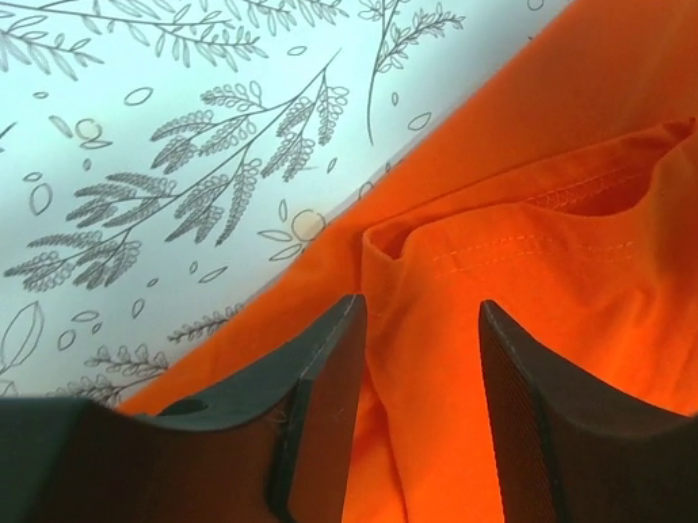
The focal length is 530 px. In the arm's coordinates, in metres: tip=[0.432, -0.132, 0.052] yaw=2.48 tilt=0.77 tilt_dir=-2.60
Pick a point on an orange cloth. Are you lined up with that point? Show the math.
Orange cloth: at (685, 110)
Going straight down, the gripper lands at: (396, 290)
Gap right in the picture: about 0.116 m
Gap up in the picture: about 0.059 m
Picture right, in the arm's axes = (cos(yaw), sin(yaw)) = (cos(2.48), sin(2.48)) = (-0.789, 0.614)
Picture up, in the arm's axes = (-sin(yaw), cos(yaw)) = (-0.614, -0.789)
Move = gap right * picture right + gap up * picture up = 0.116 * (-0.789, 0.614) + 0.059 * (-0.614, -0.789) = (-0.128, 0.025) m
New position = tip + move = (0.432, -0.132) + (-0.128, 0.025) = (0.304, -0.107) m
Distance to move = sqrt((-0.128)^2 + 0.025^2) = 0.130 m
Lined up (within 0.02 m)? 0.130 >= 0.02, so no
